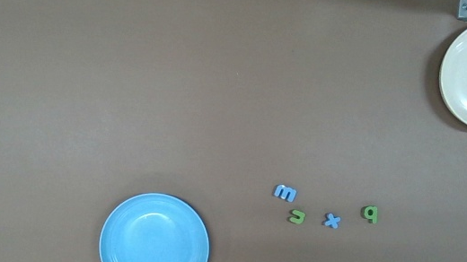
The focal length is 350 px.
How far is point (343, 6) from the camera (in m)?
0.643
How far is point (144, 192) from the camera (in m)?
0.652
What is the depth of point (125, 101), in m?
0.646
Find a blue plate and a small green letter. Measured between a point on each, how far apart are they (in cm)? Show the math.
Blue plate: at (154, 240), depth ≈ 65.1 cm
Small green letter: at (297, 218), depth ≈ 65.3 cm
Difference across the image ≈ 27.2 cm
Depth difference = 65.3 - 65.1 = 0.2 cm
Straight-line distance = sqrt(difference across the image^2 + depth difference^2) = sqrt(27.2^2 + 0.2^2) = 27.2 cm
